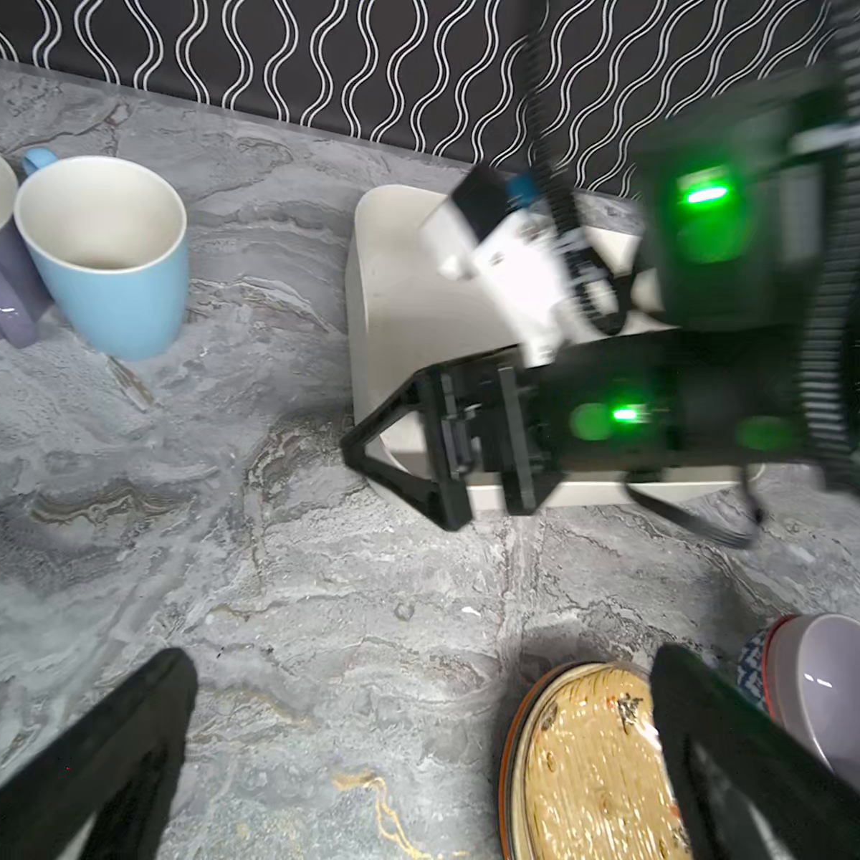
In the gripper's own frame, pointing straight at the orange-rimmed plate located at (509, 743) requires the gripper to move down.
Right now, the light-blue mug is 0.263 meters from the gripper tips.
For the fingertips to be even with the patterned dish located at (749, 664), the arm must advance 0.177 meters.
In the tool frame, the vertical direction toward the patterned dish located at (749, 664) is down.
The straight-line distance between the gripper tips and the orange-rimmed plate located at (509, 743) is 0.252 meters.
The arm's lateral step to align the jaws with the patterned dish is 0.247 meters right.
